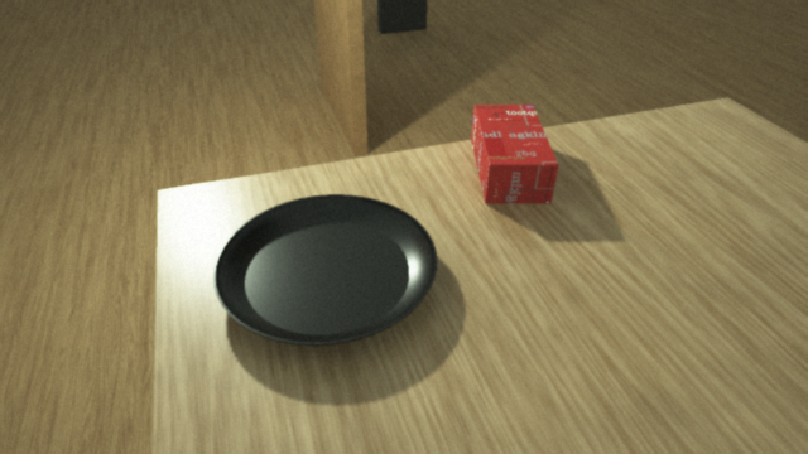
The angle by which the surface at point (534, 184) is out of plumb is 0°.
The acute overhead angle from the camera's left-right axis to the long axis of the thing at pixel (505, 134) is 89°.
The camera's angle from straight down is 52°.
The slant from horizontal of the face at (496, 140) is 0°.
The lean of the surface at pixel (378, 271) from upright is 90°.
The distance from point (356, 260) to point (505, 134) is 23.6 centimeters.
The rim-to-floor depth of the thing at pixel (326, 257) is 1.8 centimeters.
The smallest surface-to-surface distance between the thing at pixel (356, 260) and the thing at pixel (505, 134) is 9.7 centimeters.
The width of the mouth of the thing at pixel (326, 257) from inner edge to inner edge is 19.8 centimeters.
